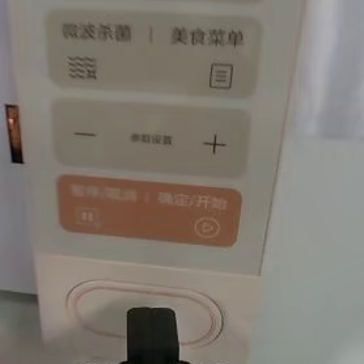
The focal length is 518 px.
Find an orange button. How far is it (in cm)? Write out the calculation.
Pixel: (148, 210)
Edge pixels: (58, 202), (239, 219)
Apparent size = √((239 − 58)² + (219 − 202)²) = 182 px
Physical size ≈ 5.8 cm
Depth = focal length × physical size / apparent size = 518 × 5.8 / 182 = 16.5 cm
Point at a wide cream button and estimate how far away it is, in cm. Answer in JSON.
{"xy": [107, 309], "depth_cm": 18.9}
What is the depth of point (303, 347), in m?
0.23
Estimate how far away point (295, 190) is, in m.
0.33
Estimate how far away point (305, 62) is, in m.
0.44
